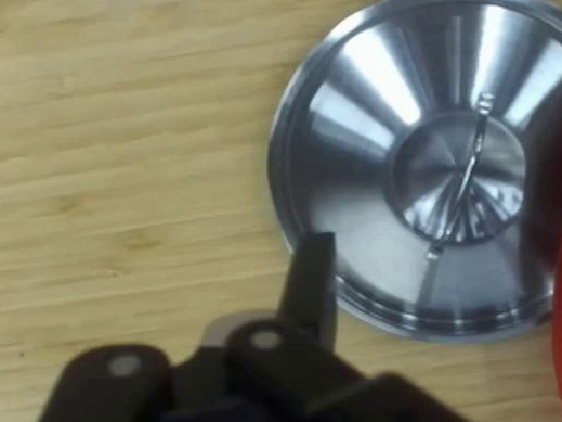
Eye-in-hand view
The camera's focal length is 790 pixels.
(1) Given 16 in, is the point at [454, 87] nearer the camera than that?
Solution: yes
(2) I'd like the distance from the camera to the lid located at [451, 162]. Tell me briefly.
Solution: The camera sees the lid located at [451, 162] at a depth of 9.8 in.
(3) Is the point at [37, 187] more than 5 in from where the picture was taken?
Solution: yes
(4) does the point at [534, 59] sit further than 12 in away from the lens
Solution: no
(5) Depth estimate for the point at [284, 5], please. Tell me briefly.
Solution: From the lens, the point at [284, 5] is about 9.4 in away.
(6) Checking: how far is the point at [268, 190] from my camera right now? Tell me briefly.
Solution: Seen from the camera, the point at [268, 190] lies at a depth of 10.4 in.
